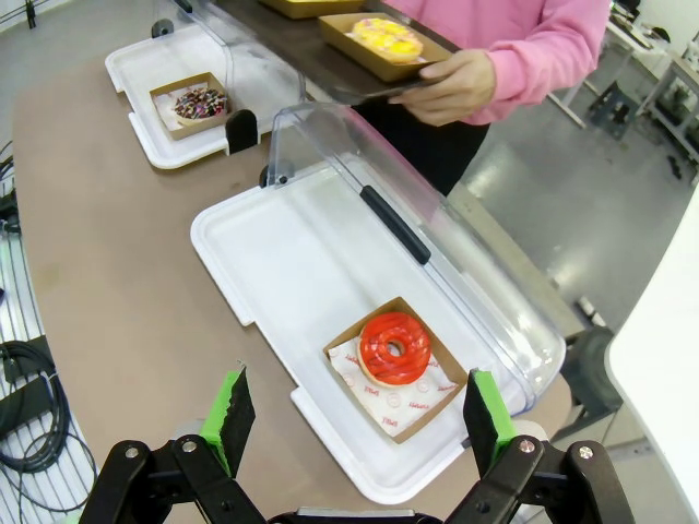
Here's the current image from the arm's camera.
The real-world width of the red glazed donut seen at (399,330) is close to 3.5 in.
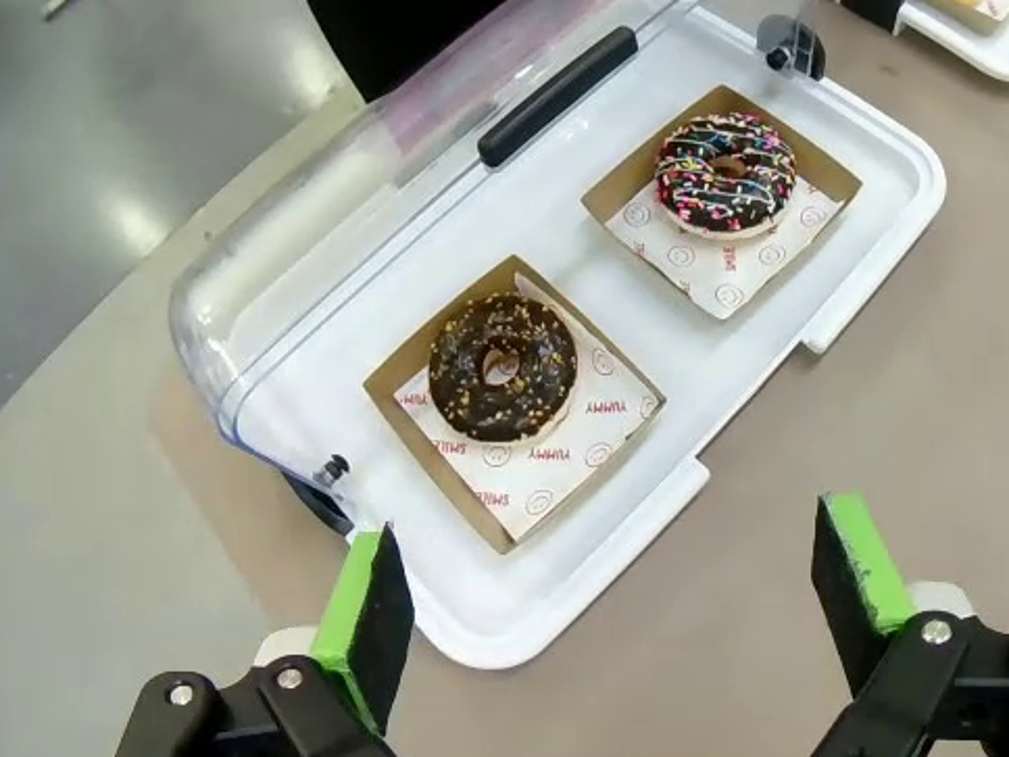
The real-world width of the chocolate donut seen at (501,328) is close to 3.6 in.
